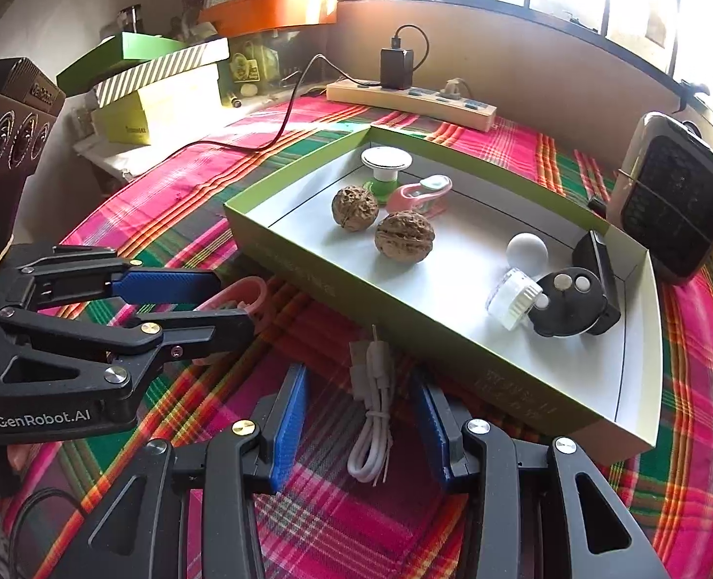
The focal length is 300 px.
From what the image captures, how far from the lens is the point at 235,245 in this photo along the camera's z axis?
0.183 meters

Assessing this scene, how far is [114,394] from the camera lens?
0.056 m

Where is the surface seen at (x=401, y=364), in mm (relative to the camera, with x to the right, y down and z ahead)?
(20, 33, 130)

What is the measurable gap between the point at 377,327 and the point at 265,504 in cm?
8.9

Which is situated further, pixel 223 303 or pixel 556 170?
pixel 556 170

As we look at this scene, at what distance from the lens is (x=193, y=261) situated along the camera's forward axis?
176mm

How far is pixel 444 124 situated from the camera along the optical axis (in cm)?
33.2

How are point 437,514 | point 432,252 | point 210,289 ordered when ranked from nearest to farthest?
point 437,514 → point 210,289 → point 432,252

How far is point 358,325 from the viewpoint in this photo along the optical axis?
0.468 feet

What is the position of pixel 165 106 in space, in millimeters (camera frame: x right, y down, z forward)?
(-285, -274, 322)

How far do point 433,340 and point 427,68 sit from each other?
0.557 m

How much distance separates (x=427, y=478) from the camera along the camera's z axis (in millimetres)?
99

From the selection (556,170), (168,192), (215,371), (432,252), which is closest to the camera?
(215,371)

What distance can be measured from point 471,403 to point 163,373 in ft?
0.484

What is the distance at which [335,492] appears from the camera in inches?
3.79

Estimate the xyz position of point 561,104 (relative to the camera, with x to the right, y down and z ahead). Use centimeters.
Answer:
(34.3, -31.2, 34.7)

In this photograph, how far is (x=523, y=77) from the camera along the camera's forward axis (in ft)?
1.177

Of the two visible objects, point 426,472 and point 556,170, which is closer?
point 426,472

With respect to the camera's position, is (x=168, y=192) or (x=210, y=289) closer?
(x=210, y=289)

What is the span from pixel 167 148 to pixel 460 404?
455mm

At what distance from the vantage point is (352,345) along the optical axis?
131mm

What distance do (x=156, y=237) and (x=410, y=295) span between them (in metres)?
0.192

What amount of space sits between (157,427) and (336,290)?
0.108 meters
